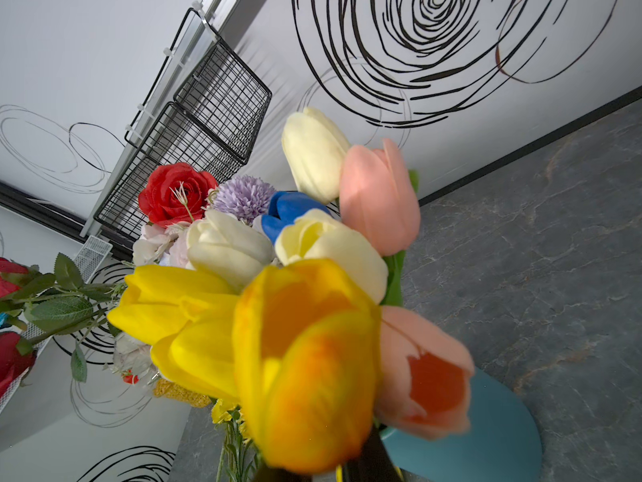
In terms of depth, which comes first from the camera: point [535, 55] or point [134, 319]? point [134, 319]
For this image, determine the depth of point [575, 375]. approximately 25.3 centimetres
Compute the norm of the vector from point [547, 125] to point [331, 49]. approximately 34.6 centimetres
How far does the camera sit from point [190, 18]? approximately 33.0 centimetres
